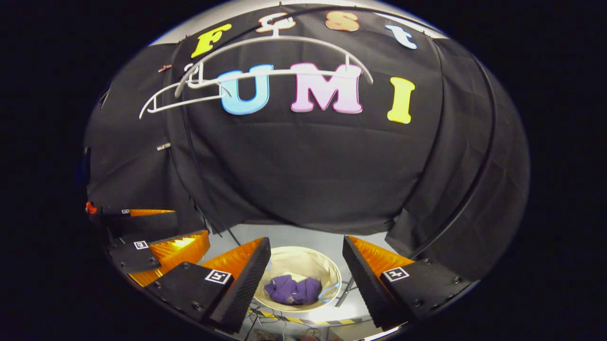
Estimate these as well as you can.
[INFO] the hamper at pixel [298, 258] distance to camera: 24 inches
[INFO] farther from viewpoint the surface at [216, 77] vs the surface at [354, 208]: the surface at [354, 208]
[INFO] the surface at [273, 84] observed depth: 24 inches
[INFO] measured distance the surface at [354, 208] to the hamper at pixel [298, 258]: 23 inches
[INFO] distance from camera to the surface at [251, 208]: 42 inches
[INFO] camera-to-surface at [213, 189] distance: 36 inches
